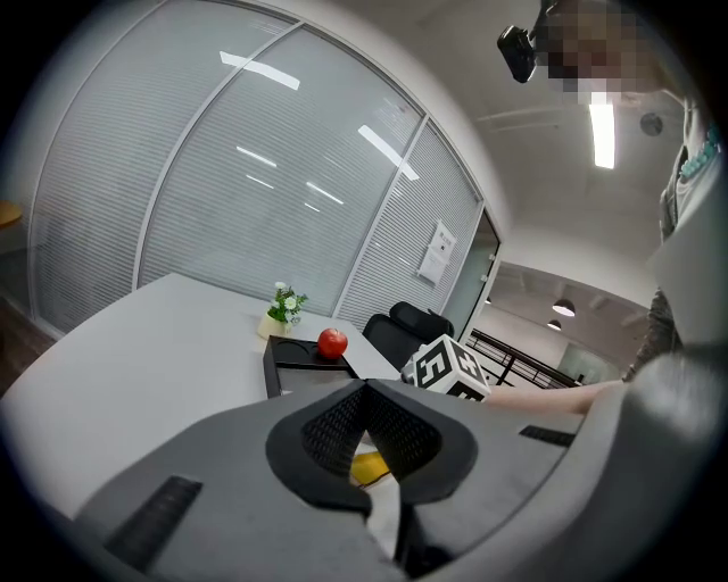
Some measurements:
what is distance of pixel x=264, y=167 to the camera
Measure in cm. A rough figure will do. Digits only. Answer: 64
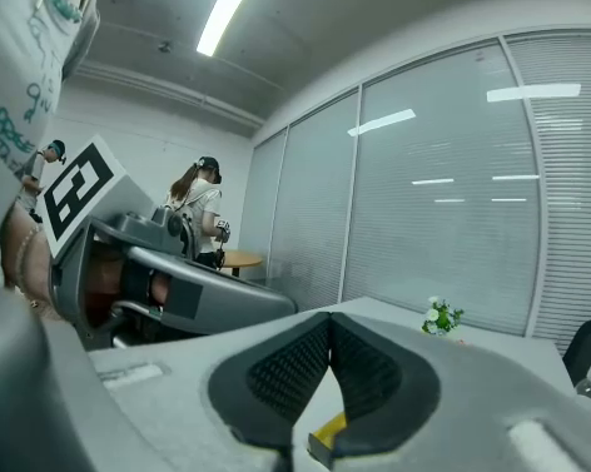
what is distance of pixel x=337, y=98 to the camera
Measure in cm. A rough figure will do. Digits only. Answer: 150
